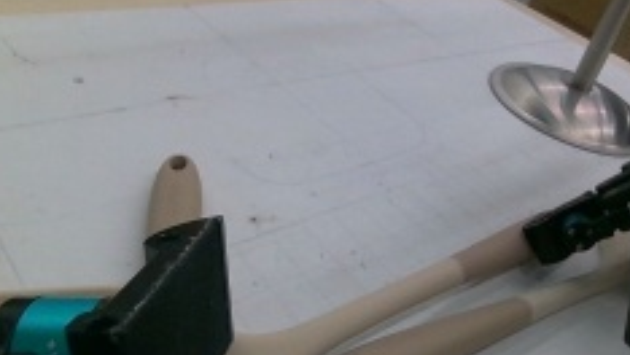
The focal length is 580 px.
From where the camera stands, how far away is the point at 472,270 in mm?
283

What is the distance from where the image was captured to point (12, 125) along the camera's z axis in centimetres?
32.0

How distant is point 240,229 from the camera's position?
286 mm

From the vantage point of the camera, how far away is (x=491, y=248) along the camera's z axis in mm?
289

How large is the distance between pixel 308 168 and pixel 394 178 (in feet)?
0.171

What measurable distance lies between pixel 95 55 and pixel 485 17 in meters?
0.423

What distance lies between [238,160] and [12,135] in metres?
0.112

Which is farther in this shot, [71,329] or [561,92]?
[561,92]

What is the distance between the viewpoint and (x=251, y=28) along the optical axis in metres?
0.482

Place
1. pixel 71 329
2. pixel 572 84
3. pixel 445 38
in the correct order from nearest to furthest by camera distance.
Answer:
pixel 71 329 < pixel 572 84 < pixel 445 38

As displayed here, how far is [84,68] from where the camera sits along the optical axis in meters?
0.380

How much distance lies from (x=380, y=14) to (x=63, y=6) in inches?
10.86

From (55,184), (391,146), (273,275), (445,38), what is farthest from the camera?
(445,38)

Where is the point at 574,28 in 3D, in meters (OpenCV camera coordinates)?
(0.960, -0.550, 2.109)

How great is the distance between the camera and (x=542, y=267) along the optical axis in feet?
1.004

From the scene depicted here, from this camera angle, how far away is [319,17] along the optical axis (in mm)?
531

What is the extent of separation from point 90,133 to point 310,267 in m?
0.145

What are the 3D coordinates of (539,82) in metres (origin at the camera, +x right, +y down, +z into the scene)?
(0.196, -0.083, 0.498)

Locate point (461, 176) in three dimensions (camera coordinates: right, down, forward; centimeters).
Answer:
(9.4, -0.1, 36.5)

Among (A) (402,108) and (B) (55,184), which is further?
(A) (402,108)

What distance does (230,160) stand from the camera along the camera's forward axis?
0.331 meters

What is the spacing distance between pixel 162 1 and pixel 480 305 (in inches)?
13.95

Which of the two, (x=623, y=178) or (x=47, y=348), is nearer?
(x=47, y=348)
